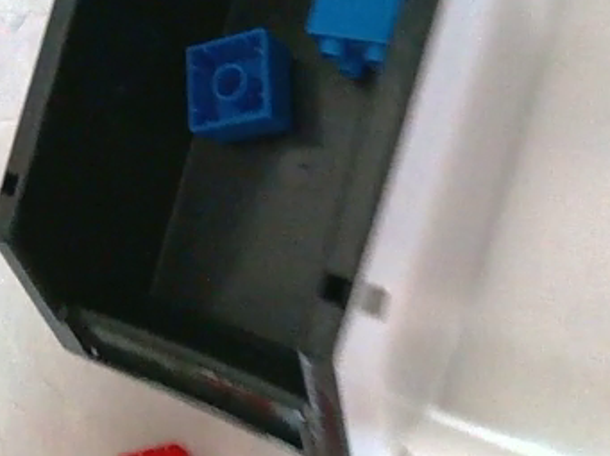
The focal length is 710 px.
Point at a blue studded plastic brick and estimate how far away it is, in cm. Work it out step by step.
Pixel: (240, 72)
Edge pixels: (237, 35), (241, 139)
Size in pixels = sqrt((241 - 237)^2 + (139 - 35)^2) = 104 px
True size ≈ 3.6 cm
Depth = focal length * true size / size in pixels = 710 * 3.6 / 104 = 24.6 cm
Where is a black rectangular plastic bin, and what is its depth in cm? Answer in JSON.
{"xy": [188, 261], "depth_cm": 27.4}
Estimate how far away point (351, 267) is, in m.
0.163
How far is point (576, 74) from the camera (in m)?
0.217
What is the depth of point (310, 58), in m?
0.259
